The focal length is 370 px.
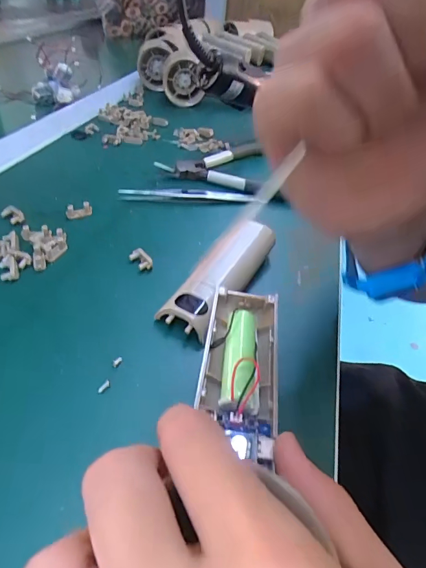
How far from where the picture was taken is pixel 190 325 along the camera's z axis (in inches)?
8.24

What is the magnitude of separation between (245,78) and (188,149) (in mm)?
90

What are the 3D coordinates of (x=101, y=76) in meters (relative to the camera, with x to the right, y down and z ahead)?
(-0.259, -0.484, 0.856)

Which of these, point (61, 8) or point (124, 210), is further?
point (61, 8)

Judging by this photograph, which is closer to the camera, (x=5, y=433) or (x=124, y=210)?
(x=5, y=433)

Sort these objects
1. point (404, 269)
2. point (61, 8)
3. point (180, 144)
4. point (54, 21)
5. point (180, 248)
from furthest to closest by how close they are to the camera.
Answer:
1. point (61, 8)
2. point (54, 21)
3. point (180, 144)
4. point (180, 248)
5. point (404, 269)

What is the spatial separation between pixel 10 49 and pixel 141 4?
0.318 meters

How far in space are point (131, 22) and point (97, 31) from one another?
8.0 cm

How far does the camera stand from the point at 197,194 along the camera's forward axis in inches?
12.55

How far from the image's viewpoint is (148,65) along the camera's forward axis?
0.518 metres

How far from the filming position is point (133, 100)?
1.539ft

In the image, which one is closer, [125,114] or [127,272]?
[127,272]

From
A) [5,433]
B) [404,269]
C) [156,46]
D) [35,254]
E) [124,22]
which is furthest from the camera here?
[124,22]

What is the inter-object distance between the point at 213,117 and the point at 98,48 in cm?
60.1

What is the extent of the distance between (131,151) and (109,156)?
0.97 inches

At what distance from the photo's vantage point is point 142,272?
25.1 centimetres

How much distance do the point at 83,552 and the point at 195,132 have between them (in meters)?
0.413

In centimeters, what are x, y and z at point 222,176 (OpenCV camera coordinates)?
(0.9, -10.1, 34.3)

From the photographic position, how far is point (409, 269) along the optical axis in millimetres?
216

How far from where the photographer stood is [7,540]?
6.20 inches

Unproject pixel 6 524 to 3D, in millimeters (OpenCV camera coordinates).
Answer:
(-91, 106, 161)

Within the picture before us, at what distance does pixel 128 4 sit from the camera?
0.818 metres

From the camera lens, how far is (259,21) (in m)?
0.770
